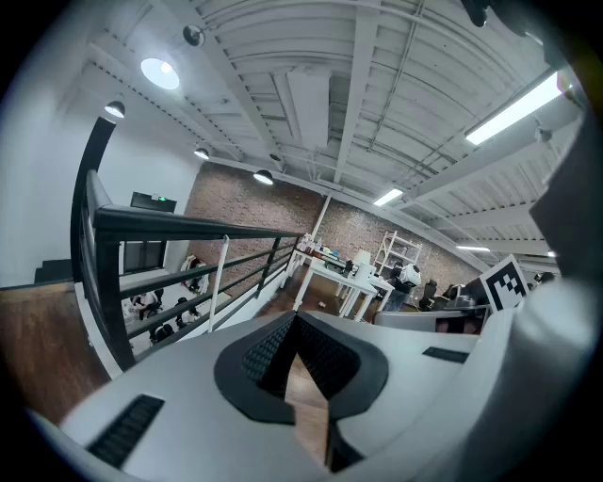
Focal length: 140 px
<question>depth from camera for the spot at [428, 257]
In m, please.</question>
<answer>About 4.053 metres.</answer>
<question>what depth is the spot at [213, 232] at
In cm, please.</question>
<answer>About 53.8 centimetres.</answer>
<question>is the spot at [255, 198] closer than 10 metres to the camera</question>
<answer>Yes.</answer>
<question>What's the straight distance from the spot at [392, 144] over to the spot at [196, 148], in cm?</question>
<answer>About 671.2 centimetres.</answer>
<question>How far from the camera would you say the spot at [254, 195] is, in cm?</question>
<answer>About 501.1 centimetres.</answer>
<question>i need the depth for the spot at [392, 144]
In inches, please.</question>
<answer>About 77.8 inches.</answer>
